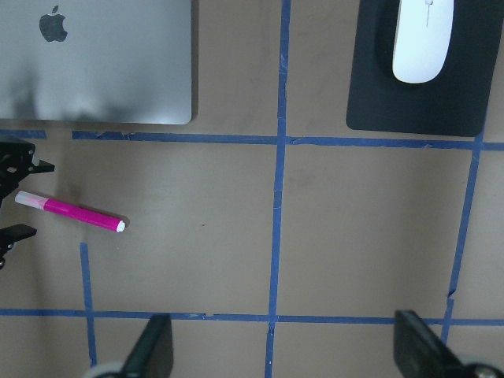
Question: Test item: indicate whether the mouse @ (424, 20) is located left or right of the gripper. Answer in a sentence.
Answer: Compared with the jaws, the mouse @ (424, 20) is off to the right.

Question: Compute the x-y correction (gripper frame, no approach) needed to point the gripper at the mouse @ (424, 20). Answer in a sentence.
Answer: Move the gripper 16.8 centimeters to the right and 21.1 centimeters up.

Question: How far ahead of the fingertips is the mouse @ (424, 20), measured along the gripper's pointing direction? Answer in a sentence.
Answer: The approach-axis offset between the TCP and the mouse @ (424, 20) is 25.3 centimeters.

